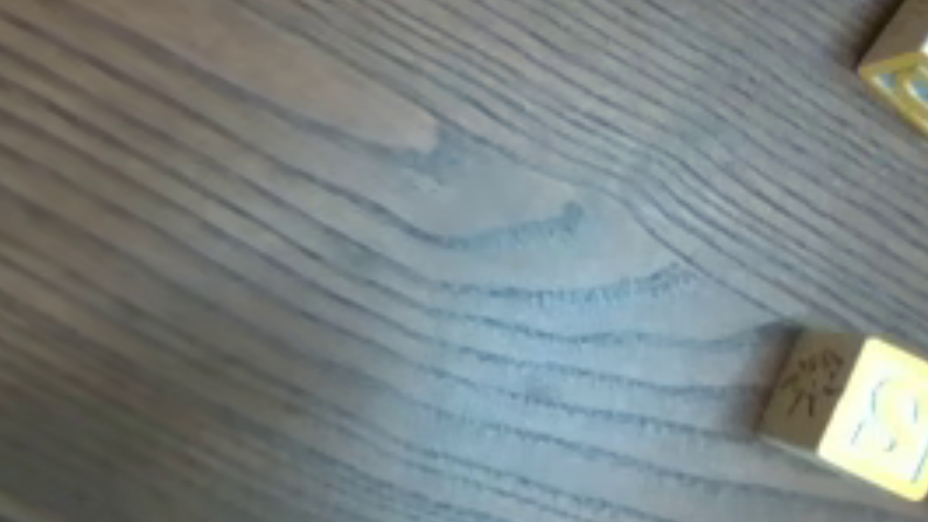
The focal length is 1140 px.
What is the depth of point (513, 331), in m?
0.28
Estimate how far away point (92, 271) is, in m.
0.26
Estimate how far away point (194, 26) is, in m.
0.26
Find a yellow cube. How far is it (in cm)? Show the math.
Location: (870, 411)
Edges: (840, 471), (892, 348)
Size in pixels = sqrt((892 - 840)**2 + (471 - 348)**2) = 134 px
Physical size ~ 3.1 cm
Distance from the camera = focal length * physical size / size in pixels = 1140 * 3.1 / 134 = 26.4 cm
